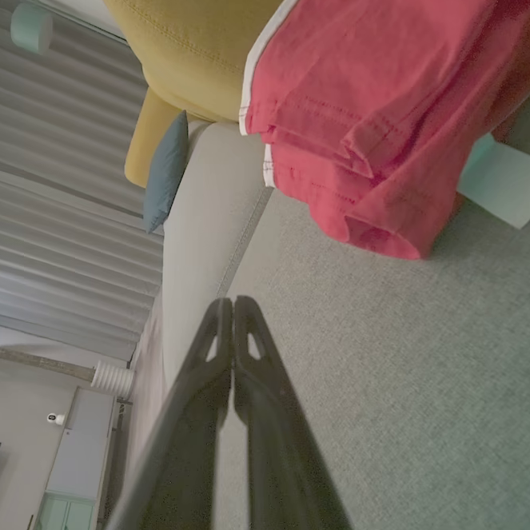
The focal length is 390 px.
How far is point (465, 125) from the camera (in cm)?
13.5
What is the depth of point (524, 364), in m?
0.13
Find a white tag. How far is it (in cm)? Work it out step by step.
Location: (509, 183)
Opposite edges: (494, 215), (523, 152)
Size in pixels = sqrt((523 - 494)**2 + (215 - 152)**2) = 69 px
Actual size ~ 2.7 cm
Distance = focal length * actual size / size in pixels = 390 * 2.7 / 69 = 15.3 cm
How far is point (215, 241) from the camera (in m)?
0.71
